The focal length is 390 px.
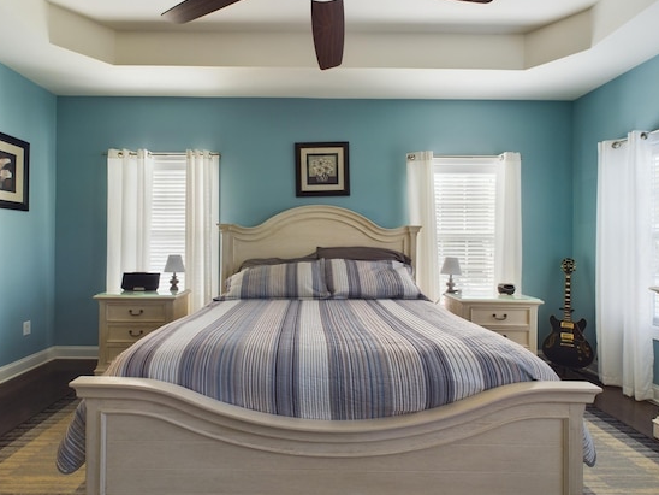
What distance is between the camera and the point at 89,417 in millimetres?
1330

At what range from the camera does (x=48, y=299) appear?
346 centimetres

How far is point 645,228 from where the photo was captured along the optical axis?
2.93 m

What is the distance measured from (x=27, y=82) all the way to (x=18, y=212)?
112 centimetres

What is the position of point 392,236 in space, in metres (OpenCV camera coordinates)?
(0.57, -0.10, 3.55)

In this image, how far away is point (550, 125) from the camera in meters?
3.78

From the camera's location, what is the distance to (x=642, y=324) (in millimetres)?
2898

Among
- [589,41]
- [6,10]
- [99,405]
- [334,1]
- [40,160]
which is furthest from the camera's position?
[40,160]

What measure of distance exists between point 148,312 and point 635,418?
3.49m

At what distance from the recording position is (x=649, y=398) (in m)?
2.90

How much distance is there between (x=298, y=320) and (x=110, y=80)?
2.72 metres

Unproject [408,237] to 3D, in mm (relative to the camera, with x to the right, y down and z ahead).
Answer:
(706, -88, 3547)

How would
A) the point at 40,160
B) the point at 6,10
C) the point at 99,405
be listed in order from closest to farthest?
the point at 99,405, the point at 6,10, the point at 40,160

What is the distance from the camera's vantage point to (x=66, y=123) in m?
3.52

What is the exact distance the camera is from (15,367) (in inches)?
120

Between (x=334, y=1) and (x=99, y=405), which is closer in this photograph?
(x=99, y=405)

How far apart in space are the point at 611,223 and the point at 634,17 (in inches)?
57.3

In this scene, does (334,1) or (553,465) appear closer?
(553,465)

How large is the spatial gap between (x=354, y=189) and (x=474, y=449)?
2624 mm

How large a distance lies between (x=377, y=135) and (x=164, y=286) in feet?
8.02

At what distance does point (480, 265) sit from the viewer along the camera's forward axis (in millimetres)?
3721

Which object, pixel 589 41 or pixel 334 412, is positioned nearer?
pixel 334 412

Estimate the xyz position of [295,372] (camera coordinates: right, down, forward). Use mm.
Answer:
(-126, 451, 1393)
